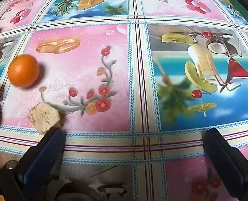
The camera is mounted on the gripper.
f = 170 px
[request] What's the front-to-back distance from the white chunk seen at 45,118 to point 237,44, relative to the camera? Tell me briefly.
[reply] Around 5 centimetres, I think.
[request] how far the white chunk seen at 45,118 from point 210,154
Tell me briefly.
[reply] My estimate is 12 centimetres.
[request] For this image, determine the depth of point 210,154. Tell me briefly.
[reply] Roughly 10 centimetres.
